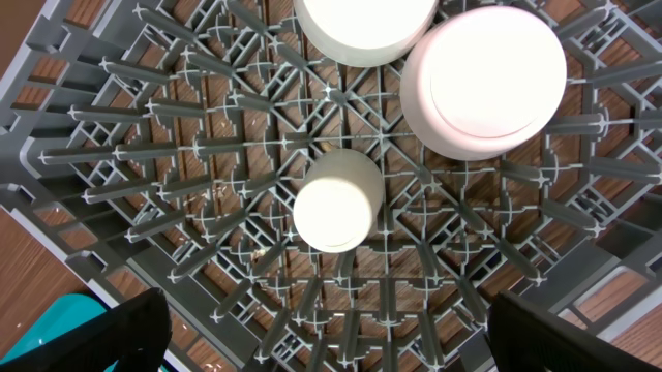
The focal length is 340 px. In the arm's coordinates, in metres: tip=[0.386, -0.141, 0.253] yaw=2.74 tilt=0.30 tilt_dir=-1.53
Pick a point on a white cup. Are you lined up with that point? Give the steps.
White cup: at (341, 194)
Spot straight below the gripper: (356, 203)
Error right in the picture: about -0.010 m
Error up in the picture: about 0.006 m
Picture right, in the arm's axes = (cos(yaw), sin(yaw)) = (cos(2.74), sin(2.74)) = (-0.920, 0.391)
Picture up, in the arm's axes = (-sin(yaw), cos(yaw)) = (-0.391, -0.920)
Move = error right * picture right + error up * picture up = -0.010 * (-0.920, 0.391) + 0.006 * (-0.391, -0.920) = (0.007, -0.009) m
Target = tip + move = (0.386, -0.141) + (0.007, -0.009) = (0.393, -0.150) m
Length of the move = sqrt(0.007^2 + (-0.009)^2) = 0.011 m
Lined up (within 0.02 m)? 0.011 < 0.02, so yes
